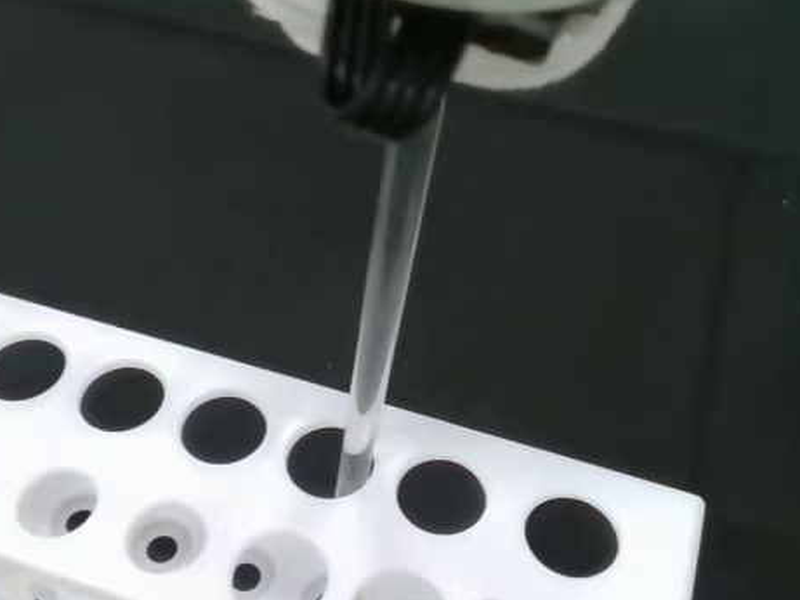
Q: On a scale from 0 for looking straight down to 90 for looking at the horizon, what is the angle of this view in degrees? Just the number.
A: 40
